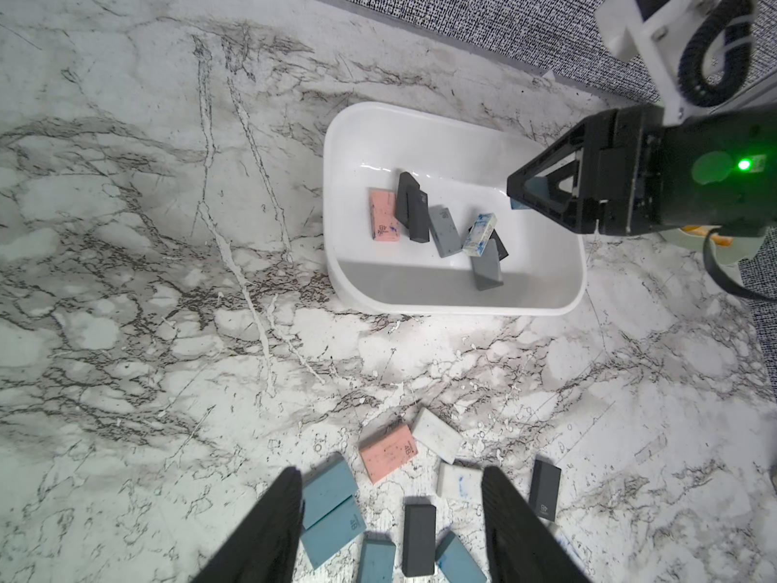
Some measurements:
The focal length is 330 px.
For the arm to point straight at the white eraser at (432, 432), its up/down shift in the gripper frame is 5.1 inches down.
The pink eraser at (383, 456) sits 6.8 inches from the gripper's fingertips.
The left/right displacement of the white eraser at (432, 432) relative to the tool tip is 1.5 inches to the right.
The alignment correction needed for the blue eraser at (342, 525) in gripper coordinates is 1.3 inches to the left and 6.2 inches down.
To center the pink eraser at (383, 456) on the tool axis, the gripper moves 0.1 inches to the left and 5.2 inches down.
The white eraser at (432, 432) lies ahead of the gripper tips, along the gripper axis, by 5.2 inches.
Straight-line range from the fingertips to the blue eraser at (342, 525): 7.0 inches.
